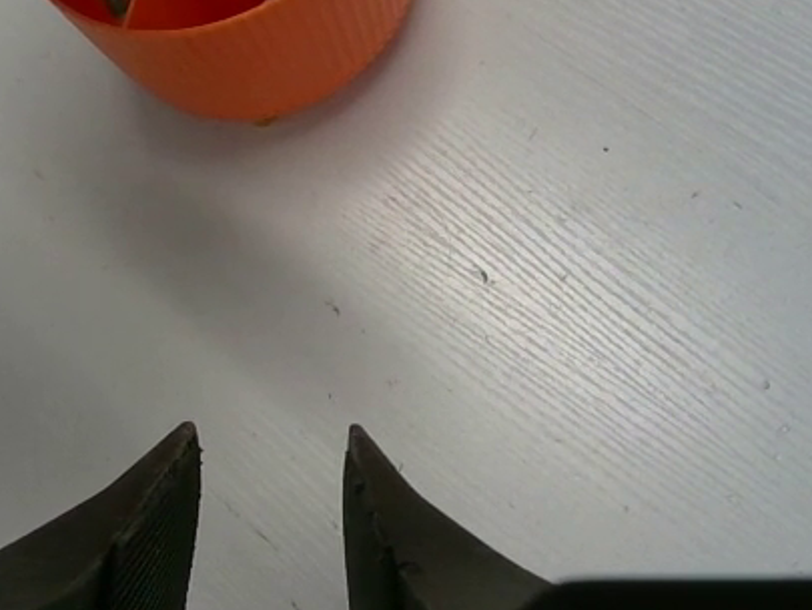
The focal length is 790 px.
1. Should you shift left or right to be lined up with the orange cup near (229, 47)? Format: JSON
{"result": "left"}
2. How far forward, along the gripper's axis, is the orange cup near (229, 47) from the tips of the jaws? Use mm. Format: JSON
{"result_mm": 159}
